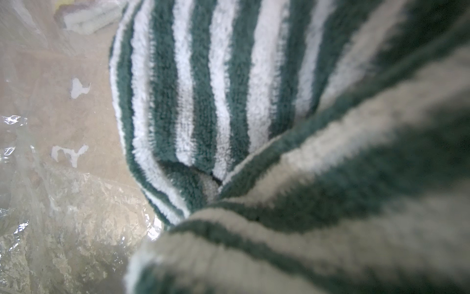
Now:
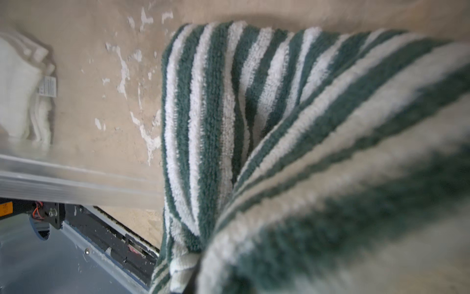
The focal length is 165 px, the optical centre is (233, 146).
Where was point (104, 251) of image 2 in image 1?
out of view
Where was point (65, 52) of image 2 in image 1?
out of view
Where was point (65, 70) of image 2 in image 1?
out of view
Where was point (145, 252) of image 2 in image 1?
out of view
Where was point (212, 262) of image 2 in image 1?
moved
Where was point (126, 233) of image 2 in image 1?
out of view
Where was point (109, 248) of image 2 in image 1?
out of view
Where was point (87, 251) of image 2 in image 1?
out of view
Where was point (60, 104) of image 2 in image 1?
out of view
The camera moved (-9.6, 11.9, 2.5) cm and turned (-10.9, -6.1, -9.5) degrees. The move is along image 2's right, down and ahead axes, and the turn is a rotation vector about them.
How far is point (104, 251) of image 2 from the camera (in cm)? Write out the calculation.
In image 1: out of view, so can't triangulate
Depth by eye ≈ 27.0 cm
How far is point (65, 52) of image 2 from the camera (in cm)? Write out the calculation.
In image 1: out of view, so can't triangulate
Depth by eye ≈ 24.4 cm
